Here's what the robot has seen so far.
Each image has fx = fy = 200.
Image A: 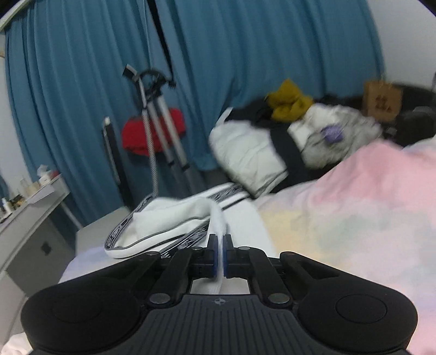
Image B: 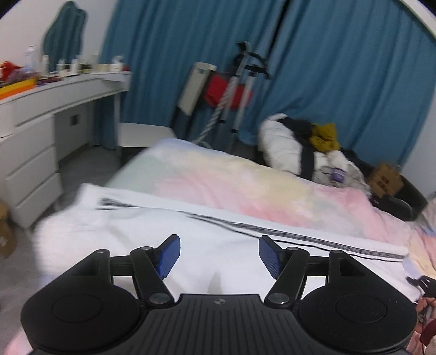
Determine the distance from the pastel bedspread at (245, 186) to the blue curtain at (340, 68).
around 148.4 cm

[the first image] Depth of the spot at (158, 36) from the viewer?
around 97.2 cm

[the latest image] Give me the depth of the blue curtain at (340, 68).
around 122.6 cm

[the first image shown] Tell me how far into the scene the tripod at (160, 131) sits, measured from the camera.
around 112.2 cm

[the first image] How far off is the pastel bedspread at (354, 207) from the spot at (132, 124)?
around 114.1 cm

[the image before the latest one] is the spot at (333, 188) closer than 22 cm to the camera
no

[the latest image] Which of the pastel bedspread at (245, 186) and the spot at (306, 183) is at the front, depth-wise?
the pastel bedspread at (245, 186)

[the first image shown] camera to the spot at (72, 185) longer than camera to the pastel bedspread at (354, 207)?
yes

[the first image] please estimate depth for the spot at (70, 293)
around 5.4 cm

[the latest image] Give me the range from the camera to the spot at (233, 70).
around 128.8 cm

